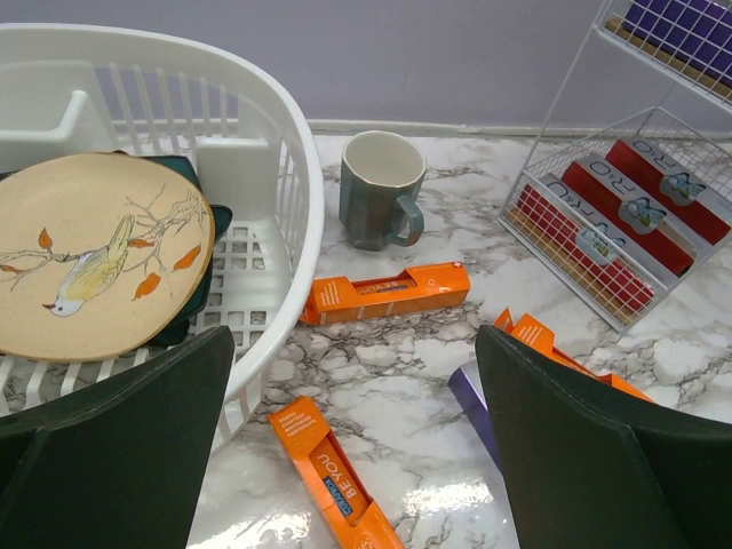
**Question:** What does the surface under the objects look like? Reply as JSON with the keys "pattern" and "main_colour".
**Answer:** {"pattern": "marble-like veins", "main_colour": "white"}

**Question:** Identify whichever of the bird-painted plate @ (97, 252) and the white dish basket @ (280, 172) lies farther from the camera.
**Answer:** The white dish basket

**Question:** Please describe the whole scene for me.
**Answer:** A white plastic basket on the left holds a plate painted with a bird, and a mug stands near the back wall. Several orange boxes lie around the tabletop, and a wire rack on the right holds more boxes. Two dark gripper fingers reach in from the bottom of the view.

**Question:** How far is the surface at (214, 400) from where the picture was taken in centimetres?
**Answer:** Approx. 13 cm

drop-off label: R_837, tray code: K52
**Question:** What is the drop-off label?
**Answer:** The drop-off label is R_837.

